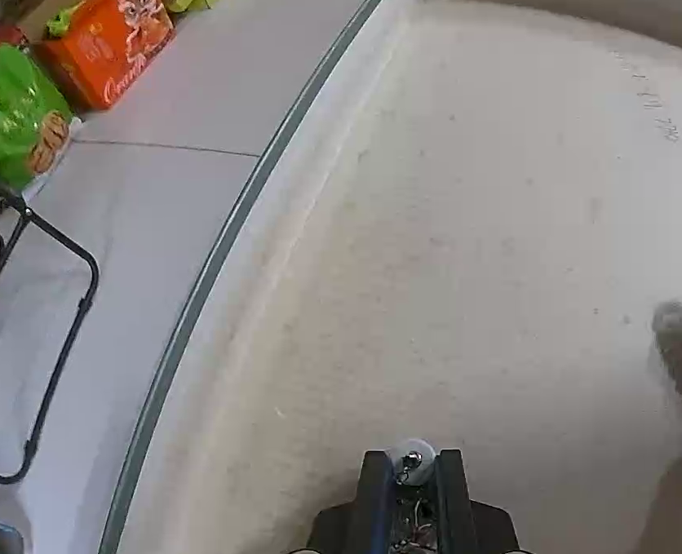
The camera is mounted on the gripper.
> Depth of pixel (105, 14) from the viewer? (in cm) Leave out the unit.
105
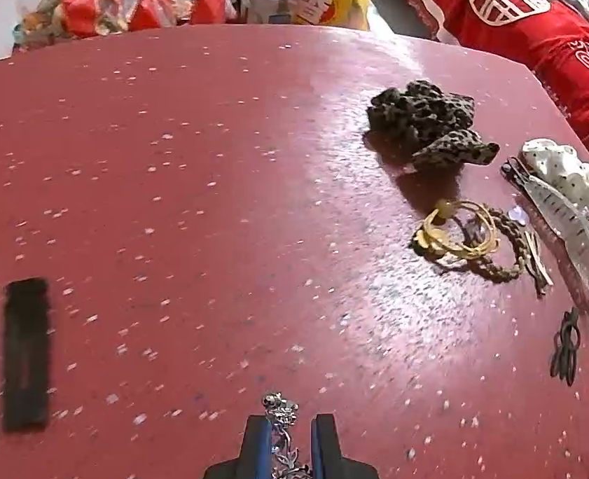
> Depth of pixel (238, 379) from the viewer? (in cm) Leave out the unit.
20
